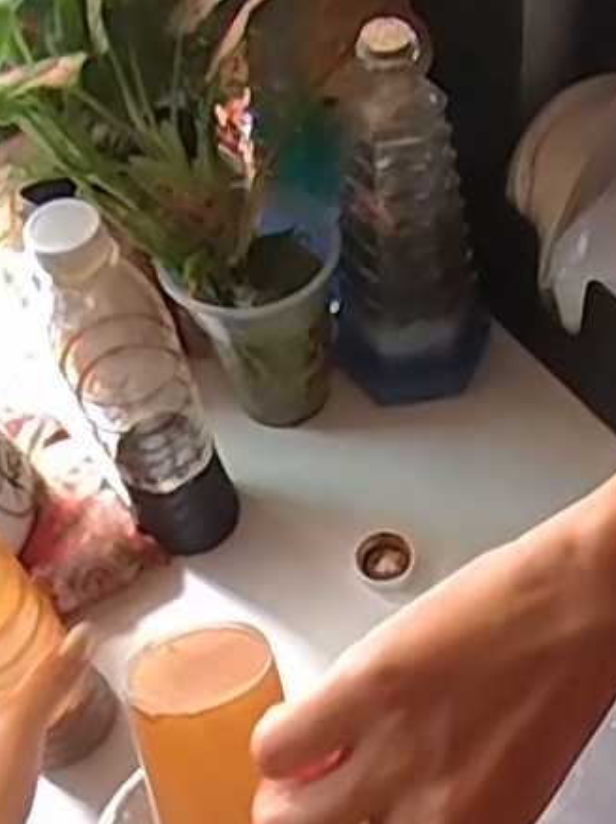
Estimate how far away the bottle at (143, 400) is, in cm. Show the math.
Edge pixels: (59, 197), (196, 555)
True size ≈ 18.4 cm
Size in pixels = √((196 − 59)² + (555 − 197)²) = 383 px
Focal length ≈ 1090 px
Distance = focal length × true size / size in pixels = 1090 × 18.4 / 383 = 52.4 cm
